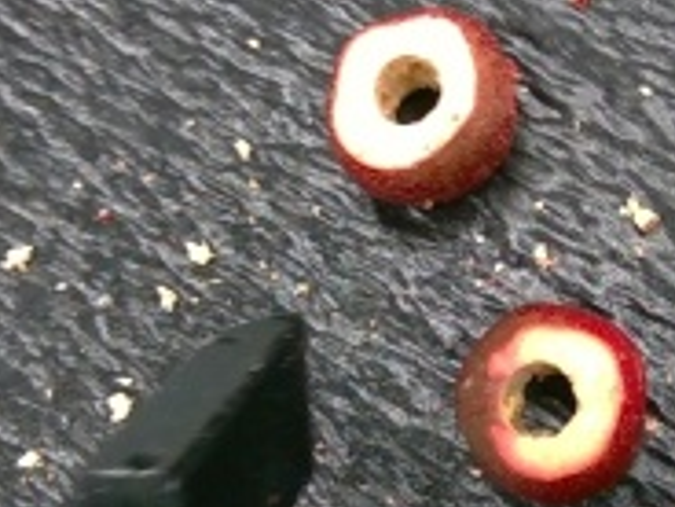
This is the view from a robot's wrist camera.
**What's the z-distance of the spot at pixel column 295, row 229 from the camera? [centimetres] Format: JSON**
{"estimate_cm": 14.5}

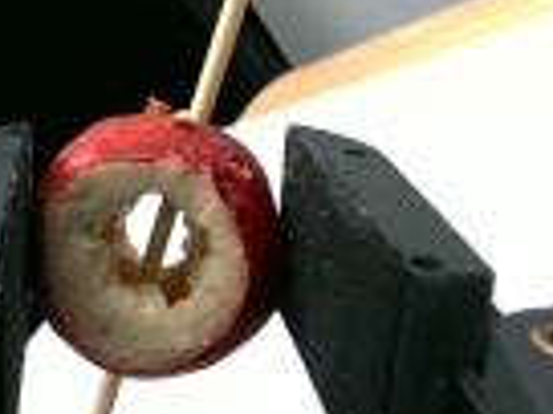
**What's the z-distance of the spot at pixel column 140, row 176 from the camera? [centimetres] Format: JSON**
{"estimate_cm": 9.1}

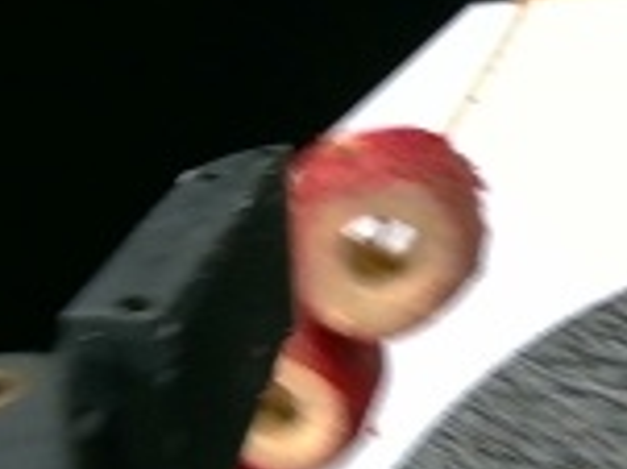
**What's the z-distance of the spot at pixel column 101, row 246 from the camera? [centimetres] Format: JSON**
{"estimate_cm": 134.6}

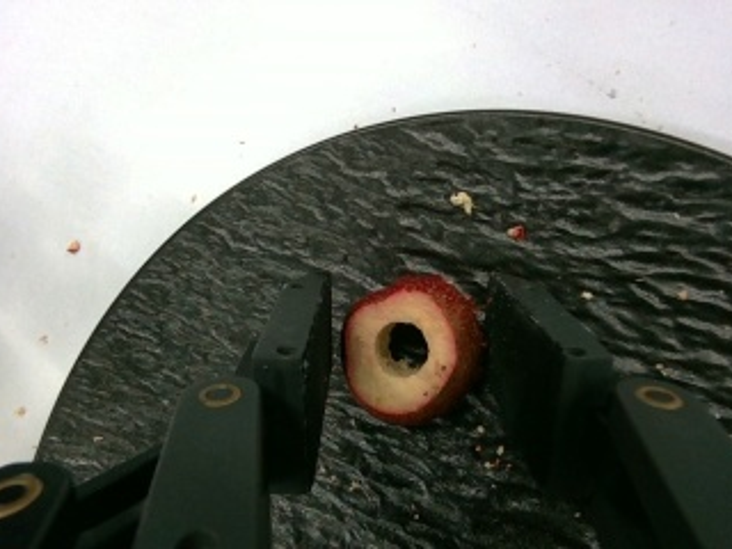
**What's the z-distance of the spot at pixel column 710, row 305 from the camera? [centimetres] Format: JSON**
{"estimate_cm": 9.6}

